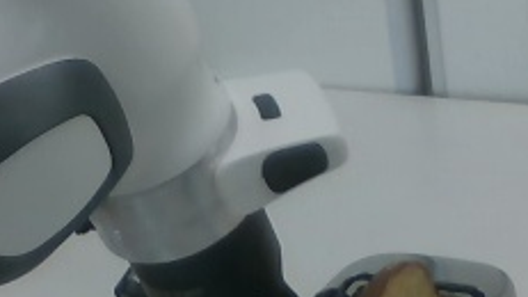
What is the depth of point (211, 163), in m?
0.641
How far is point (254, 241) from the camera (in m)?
0.691
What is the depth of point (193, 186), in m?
0.640
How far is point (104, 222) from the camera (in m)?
0.664
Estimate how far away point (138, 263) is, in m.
0.696
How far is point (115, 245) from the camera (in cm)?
67.7
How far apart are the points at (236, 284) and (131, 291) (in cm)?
9.8
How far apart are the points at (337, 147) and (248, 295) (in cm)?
9.1
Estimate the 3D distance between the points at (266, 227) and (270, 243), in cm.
0.9
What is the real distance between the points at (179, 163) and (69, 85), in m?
0.080
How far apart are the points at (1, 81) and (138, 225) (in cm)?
11.7
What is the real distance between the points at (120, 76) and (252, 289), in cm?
15.4
